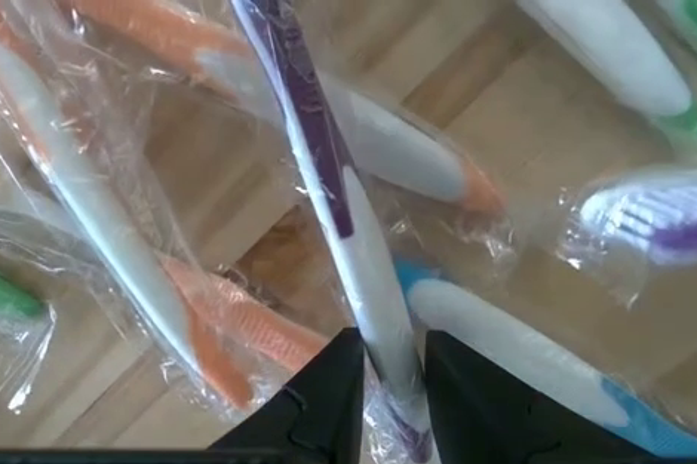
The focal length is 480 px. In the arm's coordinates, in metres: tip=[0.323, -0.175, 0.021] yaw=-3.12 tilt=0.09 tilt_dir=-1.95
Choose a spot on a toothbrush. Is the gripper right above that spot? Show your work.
Toothbrush: pixel (370, 310)
Spot straight below the gripper: (390, 355)
Gap right in the picture ≈ -0.006 m
Gap up in the picture ≈ 0.016 m
Picture right, in the arm's axes = (cos(yaw), sin(yaw)) = (cos(-3.12), sin(-3.12)) = (-1.000, -0.022)
Picture up, in the arm's axes = (-sin(yaw), cos(yaw)) = (0.022, -1.000)
Move = gap right · picture right + gap up · picture up = -0.006 · (-1.000, -0.022) + 0.016 · (0.022, -1.000) = (0.006, -0.016) m
Goal = tip + move = (0.323, -0.175) + (0.006, -0.016) = (0.329, -0.191) m
Length of the move = √(0.006² + (-0.016)²) = 0.017 m
Lined up (within 0.02 m)? 0.017 < 0.02, so yes
